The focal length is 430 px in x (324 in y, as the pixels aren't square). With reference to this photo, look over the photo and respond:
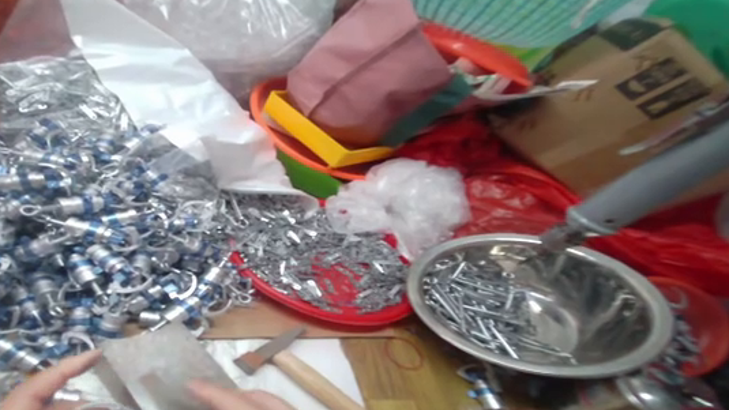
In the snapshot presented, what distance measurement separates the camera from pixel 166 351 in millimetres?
251

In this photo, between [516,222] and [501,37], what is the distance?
0.848 ft

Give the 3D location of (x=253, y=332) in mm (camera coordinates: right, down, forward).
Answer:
(-94, 147, 352)

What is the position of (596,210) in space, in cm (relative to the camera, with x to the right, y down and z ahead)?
(14.6, 0.8, 35.3)

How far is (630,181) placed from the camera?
34.1 cm

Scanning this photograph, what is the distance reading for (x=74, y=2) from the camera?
13.86 inches

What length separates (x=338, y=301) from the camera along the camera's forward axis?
17.29 inches

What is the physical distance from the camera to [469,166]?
0.63 m

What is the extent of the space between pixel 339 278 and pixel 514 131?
31.1cm

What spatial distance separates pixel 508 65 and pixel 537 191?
0.19 metres

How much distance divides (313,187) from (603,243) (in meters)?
0.41

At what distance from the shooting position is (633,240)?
609mm

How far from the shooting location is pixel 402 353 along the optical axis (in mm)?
429

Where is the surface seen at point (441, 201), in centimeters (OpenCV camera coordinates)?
(8.1, -0.2, 56.0)

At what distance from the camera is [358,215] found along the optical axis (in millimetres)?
540

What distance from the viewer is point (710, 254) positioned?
586 mm
